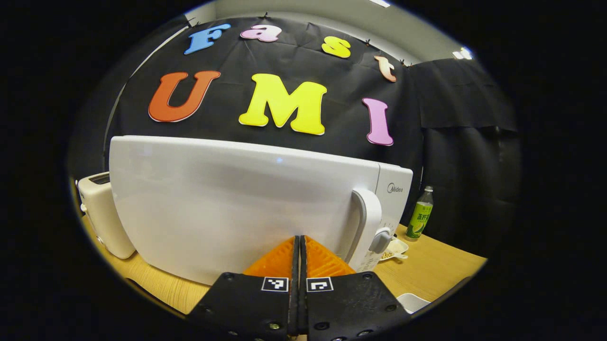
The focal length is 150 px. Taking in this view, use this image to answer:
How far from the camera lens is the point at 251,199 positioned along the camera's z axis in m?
0.124

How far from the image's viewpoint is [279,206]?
0.432ft

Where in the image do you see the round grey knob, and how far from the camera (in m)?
[381,240], 0.163 m

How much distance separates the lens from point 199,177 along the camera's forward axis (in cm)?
11.0

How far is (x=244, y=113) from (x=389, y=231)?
23.85 inches

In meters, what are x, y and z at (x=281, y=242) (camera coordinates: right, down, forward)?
(-0.020, 0.080, 0.139)

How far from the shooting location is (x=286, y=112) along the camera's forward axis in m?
0.573

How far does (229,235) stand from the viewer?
0.124m

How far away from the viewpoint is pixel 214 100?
46.4 cm

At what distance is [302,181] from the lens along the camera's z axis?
5.24 inches

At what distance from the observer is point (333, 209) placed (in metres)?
0.146

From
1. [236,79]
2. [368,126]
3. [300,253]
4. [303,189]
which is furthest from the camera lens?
[368,126]

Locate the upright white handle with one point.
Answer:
(366, 222)

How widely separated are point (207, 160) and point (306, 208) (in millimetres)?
101

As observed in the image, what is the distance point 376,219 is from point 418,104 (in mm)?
1119

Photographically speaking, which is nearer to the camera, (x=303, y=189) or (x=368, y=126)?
(x=303, y=189)

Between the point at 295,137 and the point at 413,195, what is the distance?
815mm

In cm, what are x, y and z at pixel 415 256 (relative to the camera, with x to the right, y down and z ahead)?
(30.4, 25.4, 25.7)

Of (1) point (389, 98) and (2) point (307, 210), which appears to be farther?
(1) point (389, 98)
